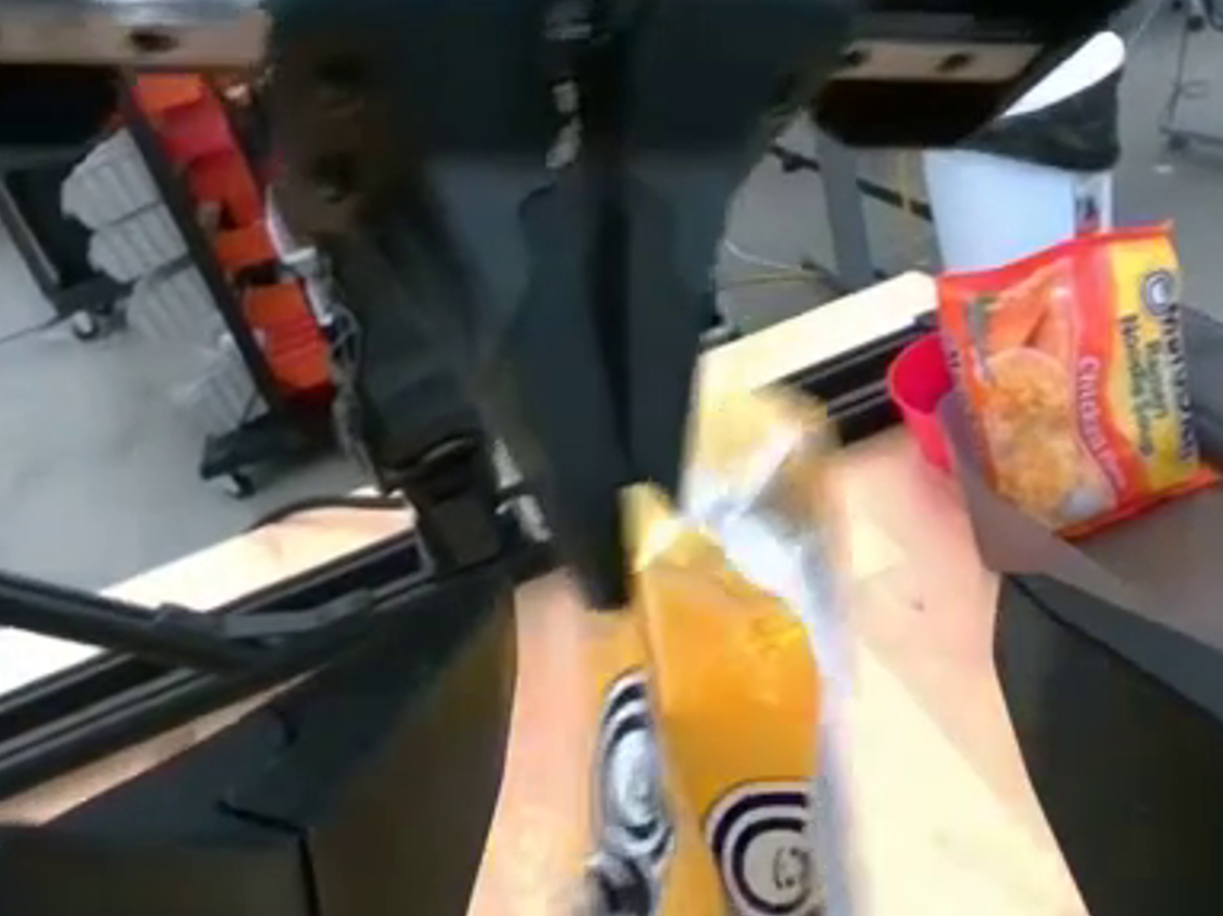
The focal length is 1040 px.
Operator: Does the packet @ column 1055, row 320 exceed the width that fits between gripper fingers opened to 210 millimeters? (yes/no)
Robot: No
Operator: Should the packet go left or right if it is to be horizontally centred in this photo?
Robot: left
